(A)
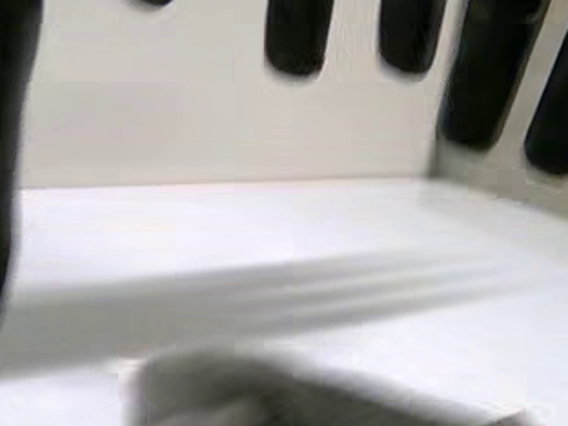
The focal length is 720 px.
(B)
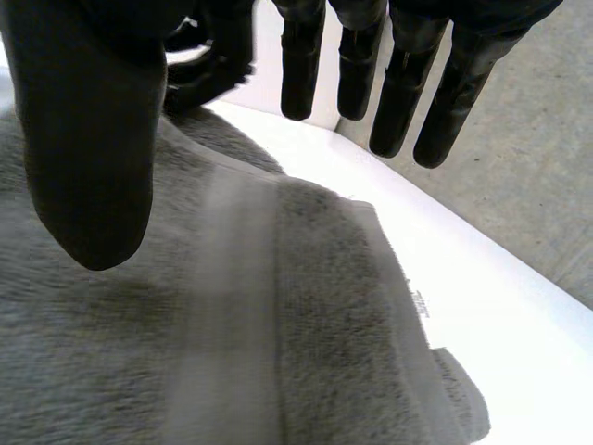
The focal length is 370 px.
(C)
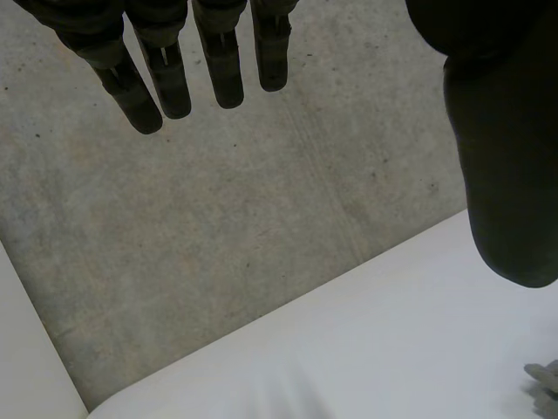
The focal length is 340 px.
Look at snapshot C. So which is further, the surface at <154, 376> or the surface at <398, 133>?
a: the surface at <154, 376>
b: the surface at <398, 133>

b

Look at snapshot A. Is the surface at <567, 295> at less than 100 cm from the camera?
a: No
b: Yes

b

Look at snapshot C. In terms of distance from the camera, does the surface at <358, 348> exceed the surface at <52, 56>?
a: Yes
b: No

b

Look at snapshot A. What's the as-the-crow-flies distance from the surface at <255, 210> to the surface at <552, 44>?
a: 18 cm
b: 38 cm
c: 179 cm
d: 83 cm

b

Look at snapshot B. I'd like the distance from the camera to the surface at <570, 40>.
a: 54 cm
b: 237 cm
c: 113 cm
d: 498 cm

a

